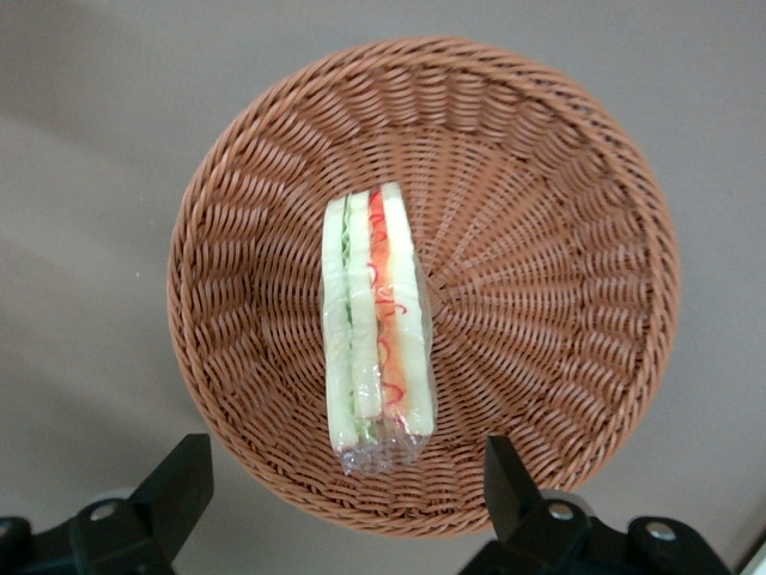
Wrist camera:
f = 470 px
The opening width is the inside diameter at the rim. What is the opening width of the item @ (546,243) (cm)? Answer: 27.4
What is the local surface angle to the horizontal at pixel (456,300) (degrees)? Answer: 2
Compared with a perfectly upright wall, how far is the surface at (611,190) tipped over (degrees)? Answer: 21
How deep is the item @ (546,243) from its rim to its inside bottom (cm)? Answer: 4.6
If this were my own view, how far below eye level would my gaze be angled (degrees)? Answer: 80
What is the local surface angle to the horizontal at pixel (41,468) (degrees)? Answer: 0
